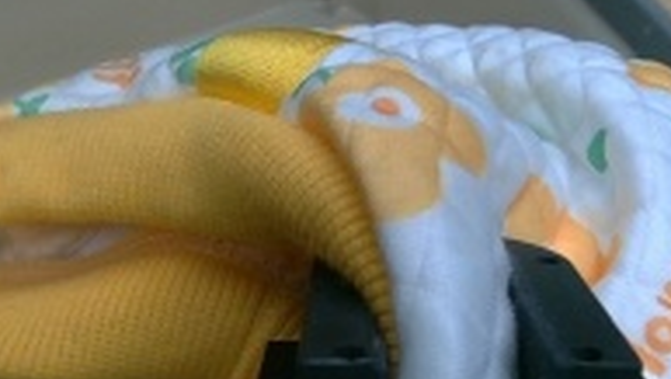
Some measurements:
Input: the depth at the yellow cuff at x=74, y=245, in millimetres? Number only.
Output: 122
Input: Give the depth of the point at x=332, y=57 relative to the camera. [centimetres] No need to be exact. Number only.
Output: 11
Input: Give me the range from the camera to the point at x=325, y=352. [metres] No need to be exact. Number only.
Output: 0.08
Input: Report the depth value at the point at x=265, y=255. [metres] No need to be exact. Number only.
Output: 0.11
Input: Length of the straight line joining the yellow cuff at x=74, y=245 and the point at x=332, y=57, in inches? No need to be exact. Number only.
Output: 2
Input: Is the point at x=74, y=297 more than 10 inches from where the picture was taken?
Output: No
